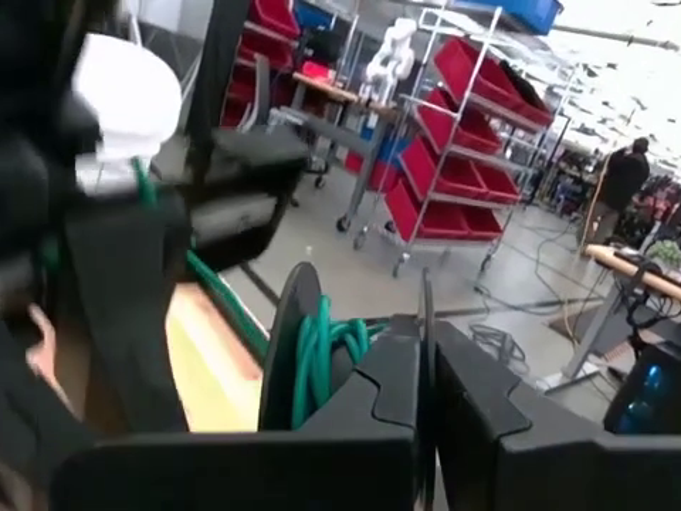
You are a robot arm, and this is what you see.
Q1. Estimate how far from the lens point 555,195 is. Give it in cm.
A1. 538 cm.

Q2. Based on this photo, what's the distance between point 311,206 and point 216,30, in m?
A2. 1.86 m.

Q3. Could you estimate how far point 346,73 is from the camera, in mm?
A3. 4130 mm.

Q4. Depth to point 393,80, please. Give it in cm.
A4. 328 cm.

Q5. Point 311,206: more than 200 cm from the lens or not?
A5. Yes.

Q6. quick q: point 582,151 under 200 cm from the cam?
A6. No.

